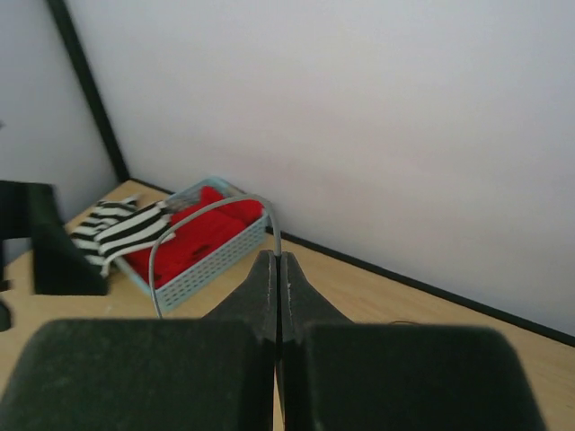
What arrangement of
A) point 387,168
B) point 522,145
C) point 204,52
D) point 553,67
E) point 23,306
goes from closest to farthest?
point 553,67, point 522,145, point 387,168, point 204,52, point 23,306

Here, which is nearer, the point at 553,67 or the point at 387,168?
the point at 553,67

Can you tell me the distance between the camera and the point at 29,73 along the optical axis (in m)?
0.77

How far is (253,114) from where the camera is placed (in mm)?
684

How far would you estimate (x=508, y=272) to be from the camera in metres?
0.62

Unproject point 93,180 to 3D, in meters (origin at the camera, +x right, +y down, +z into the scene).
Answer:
(-0.503, -0.092, 0.973)

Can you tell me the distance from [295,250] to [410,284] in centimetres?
25.3

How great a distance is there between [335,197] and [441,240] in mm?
217

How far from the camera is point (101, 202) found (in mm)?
907

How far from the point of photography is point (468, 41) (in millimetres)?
442

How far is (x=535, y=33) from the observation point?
405 millimetres

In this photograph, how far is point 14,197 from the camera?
31.0 centimetres

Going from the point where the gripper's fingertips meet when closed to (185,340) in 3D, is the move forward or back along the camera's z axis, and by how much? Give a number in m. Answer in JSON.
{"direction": "back", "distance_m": 0.117}

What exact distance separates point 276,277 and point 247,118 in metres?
0.63

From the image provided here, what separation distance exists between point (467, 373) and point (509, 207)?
24.59 inches

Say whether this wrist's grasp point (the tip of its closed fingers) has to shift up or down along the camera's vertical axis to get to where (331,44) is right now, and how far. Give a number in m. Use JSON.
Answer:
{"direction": "up", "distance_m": 0.276}

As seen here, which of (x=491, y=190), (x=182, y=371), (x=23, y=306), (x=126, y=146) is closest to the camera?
(x=182, y=371)

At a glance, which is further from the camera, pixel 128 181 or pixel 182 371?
pixel 128 181

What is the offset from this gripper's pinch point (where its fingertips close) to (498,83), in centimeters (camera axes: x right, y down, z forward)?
(29.9, -19.0, 30.4)

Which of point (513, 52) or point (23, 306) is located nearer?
point (513, 52)

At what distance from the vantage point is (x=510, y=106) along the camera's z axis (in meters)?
0.46

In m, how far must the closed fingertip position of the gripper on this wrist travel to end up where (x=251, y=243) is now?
0.62

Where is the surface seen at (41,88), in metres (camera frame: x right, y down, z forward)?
(-0.526, -0.283, 0.794)

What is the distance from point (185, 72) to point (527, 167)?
0.62 m

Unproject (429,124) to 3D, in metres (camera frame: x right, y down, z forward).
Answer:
(0.233, -0.137, 0.529)

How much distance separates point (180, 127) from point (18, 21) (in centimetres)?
36.7

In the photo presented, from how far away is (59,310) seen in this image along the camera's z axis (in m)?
0.69
